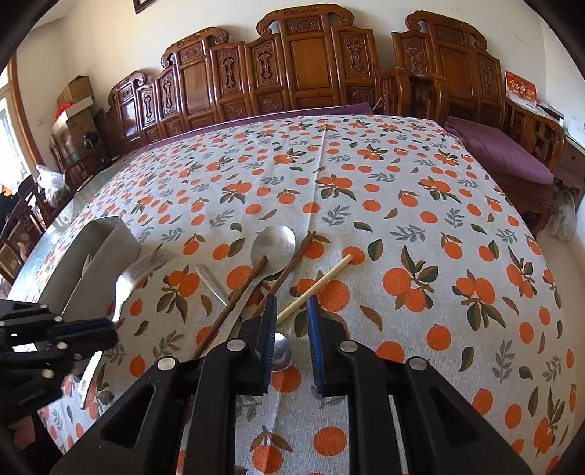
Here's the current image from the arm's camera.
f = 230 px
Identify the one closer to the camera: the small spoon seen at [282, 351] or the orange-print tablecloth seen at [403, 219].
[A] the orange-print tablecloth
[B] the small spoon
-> B
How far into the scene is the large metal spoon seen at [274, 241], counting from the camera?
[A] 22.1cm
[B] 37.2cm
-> A
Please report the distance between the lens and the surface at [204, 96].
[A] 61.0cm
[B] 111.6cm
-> B
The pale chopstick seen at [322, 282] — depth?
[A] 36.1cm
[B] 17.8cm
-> B
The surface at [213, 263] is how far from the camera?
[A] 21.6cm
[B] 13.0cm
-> A
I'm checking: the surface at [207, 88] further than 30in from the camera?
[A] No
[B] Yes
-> B
